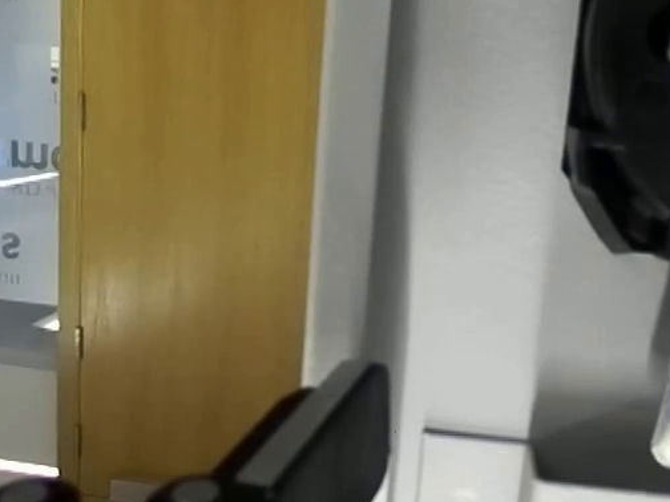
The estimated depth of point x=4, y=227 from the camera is 2.78 metres.
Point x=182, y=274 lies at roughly 2.52 metres from the camera.
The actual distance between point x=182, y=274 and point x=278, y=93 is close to 0.56 metres.
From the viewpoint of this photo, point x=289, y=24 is 2.35 metres away.
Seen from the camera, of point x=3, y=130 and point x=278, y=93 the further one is point x=3, y=130.
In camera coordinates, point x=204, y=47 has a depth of 2.43 metres.
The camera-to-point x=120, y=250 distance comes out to 2.56 metres.
